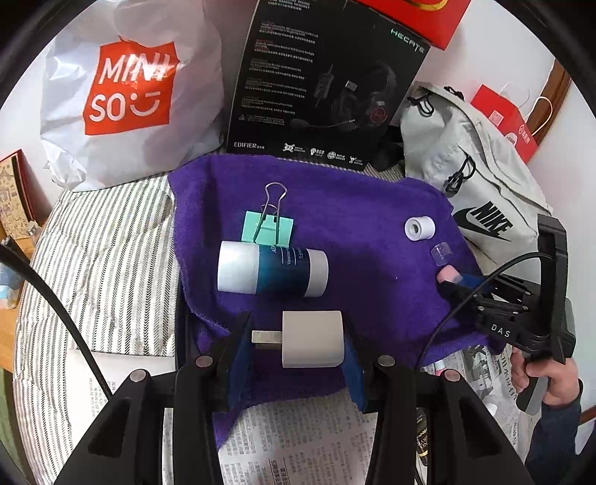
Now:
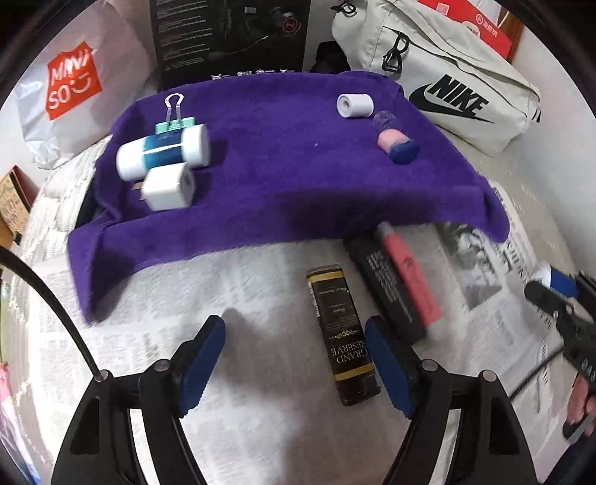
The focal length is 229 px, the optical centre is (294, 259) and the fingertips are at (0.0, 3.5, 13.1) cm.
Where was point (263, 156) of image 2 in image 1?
[352, 283]
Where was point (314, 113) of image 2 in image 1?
[387, 229]
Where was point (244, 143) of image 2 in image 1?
[335, 261]
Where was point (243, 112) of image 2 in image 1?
[327, 214]
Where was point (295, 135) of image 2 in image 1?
[375, 258]
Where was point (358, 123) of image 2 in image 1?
[419, 245]
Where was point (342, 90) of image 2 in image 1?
[410, 207]
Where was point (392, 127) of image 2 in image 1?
[449, 262]
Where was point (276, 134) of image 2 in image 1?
[361, 254]
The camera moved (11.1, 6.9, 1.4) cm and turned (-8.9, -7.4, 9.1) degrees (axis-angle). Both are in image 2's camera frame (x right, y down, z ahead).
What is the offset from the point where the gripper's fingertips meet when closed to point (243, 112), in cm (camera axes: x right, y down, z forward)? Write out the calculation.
Same point in image 1: (327, 214)
Lens distortion: too large to triangulate
Depth ~ 20.7 cm
Right of the camera ~ -5.4 cm
Down from the camera ~ -15.8 cm
Offset = (right, down, depth) - fingertips = (-5.4, -15.8, 20.7) - (0.0, 3.5, 13.1) = (-5.4, -19.3, 7.6) cm
Would closing now pinch that exact spot? no
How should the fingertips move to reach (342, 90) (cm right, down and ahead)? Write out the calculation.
Same point in image 1: (410, 207)
Lens distortion: large, but it has little effect on this depth
Without the rotation = (410, 207) rotated by (8.9, 7.4, -9.1) degrees = (444, 139)
Shift in x = 444 - 342 = 102 px
Pixels from centre = 444 - 294 = 150 px
Depth = (focal length * move right - pixels from centre * move ahead) / shift = (229 * 11.1 - 150 * 1.4) / 102 = (2541.9 - 210) / 102 = 2331.9 / 102 = 22.9 cm
Right of the camera ~ 6.1 cm
Down from the camera ~ -21.4 cm
Offset = (right, down, depth) - fingertips = (6.1, -21.4, 22.9) - (0.0, 3.5, 13.1) = (6.1, -24.9, 9.8) cm
Would closing now pinch that exact spot? no
